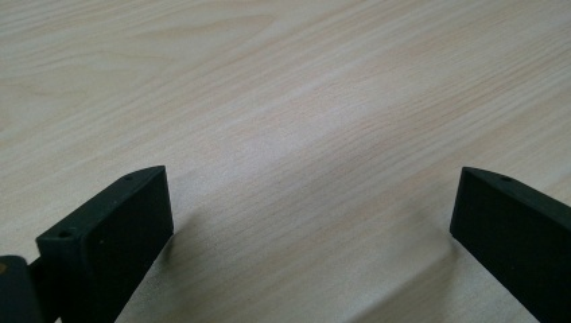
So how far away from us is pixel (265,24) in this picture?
229 mm.
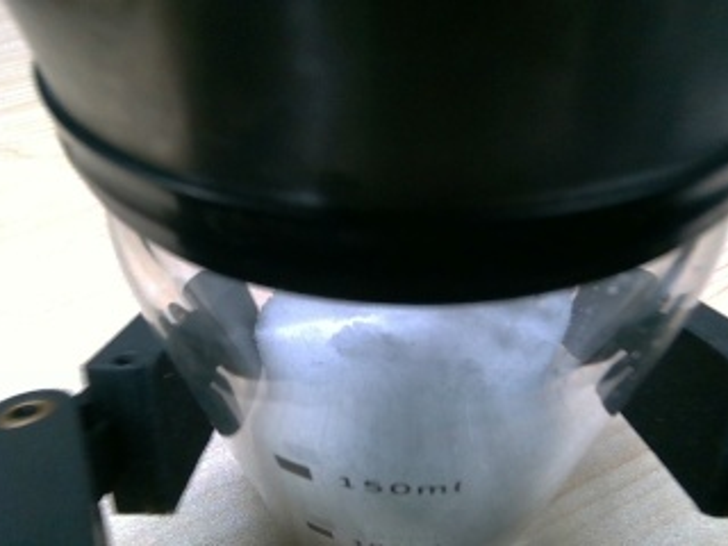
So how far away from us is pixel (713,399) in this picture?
71 mm.
